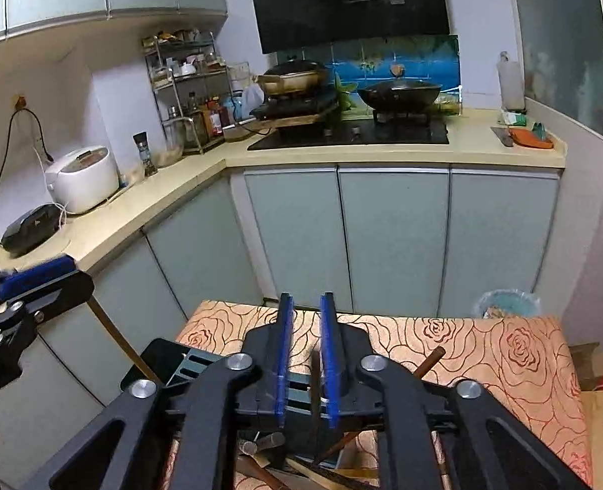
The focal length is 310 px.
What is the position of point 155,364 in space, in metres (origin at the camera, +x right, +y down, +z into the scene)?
(-0.150, 0.125, 0.276)

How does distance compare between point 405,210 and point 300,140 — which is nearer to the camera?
point 405,210

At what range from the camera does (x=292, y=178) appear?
1.05 meters

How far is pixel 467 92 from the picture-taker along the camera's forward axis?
3.627ft

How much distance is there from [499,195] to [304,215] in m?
0.69

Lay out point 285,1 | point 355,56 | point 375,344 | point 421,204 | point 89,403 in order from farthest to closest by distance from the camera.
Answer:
point 355,56 → point 285,1 → point 421,204 → point 89,403 → point 375,344

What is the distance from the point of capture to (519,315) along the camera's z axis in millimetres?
885

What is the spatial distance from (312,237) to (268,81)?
0.62 meters

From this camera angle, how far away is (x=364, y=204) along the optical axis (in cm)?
100.9

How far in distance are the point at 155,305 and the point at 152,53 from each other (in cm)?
104.3

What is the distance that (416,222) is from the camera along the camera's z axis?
3.184 feet

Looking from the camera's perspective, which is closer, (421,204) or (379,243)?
(421,204)

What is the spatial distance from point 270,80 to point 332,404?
1175mm

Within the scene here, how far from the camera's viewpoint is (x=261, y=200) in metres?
1.16

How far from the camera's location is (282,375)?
0.257ft

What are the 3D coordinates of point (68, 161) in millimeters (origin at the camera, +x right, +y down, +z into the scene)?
(-821, -279, 823)

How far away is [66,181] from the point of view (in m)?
0.81

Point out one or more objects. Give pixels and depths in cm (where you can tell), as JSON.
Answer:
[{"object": "bin", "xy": [507, 304], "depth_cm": 93.1}, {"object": "L-shaped kitchen counter", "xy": [189, 196], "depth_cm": 97.7}, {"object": "dark chopstick", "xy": [316, 381]}]
